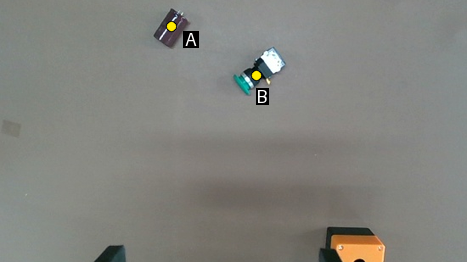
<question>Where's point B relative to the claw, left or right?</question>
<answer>right</answer>
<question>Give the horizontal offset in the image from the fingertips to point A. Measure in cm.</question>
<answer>9.9 left</answer>
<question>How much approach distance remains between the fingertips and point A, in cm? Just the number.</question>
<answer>35.7</answer>
